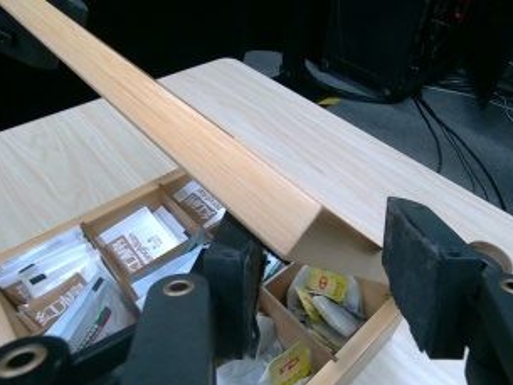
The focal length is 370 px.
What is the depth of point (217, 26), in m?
1.28
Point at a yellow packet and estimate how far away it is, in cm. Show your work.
Position in the image: (325, 281)
Opposite edges: (308, 275), (346, 291)
Span in the image = √((346 - 308)² + (291 - 275)²) = 41 px
Physical span ≈ 3.2 cm
Depth = focal length · physical span / span in the image = 370 · 3.2 / 41 = 28.9 cm
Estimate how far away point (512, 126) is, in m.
1.73
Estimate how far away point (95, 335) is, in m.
0.23
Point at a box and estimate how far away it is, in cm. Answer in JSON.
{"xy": [338, 367], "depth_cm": 22.4}
